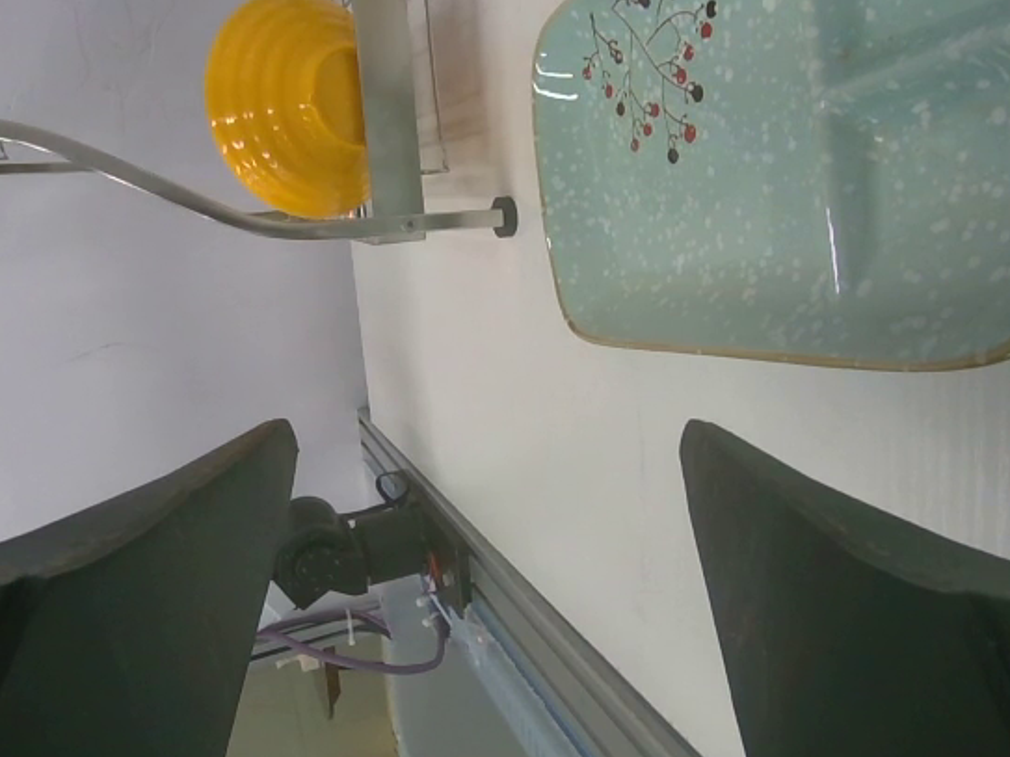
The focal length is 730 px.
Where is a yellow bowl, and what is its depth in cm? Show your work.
Location: (283, 67)
Endpoints: (207, 113), (359, 98)
Span in pixels = sqrt((359 - 207)^2 + (113 - 98)^2) = 153 px
Physical span: about 8.1 cm
Distance = focal length * physical span / span in pixels = 730 * 8.1 / 153 = 38.6 cm
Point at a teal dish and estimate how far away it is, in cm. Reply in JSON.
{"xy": [808, 101], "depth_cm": 19.7}
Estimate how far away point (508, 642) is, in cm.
52.1
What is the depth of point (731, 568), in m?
0.119
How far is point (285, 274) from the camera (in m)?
0.883
